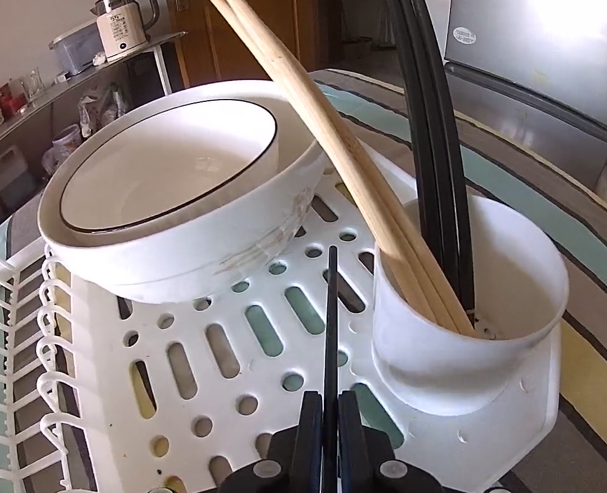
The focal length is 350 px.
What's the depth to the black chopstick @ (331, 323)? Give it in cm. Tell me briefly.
Close to 14.5 centimeters.
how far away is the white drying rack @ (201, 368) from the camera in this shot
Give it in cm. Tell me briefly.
Approximately 15.2 centimeters.
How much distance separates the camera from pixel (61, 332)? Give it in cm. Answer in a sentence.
Pixel (61, 332) sits about 17.3 centimeters away.
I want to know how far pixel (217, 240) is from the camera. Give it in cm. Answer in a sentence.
I'd estimate 12.1 centimeters.
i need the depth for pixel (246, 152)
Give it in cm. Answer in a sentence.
The camera is 18.3 centimeters from pixel (246, 152).
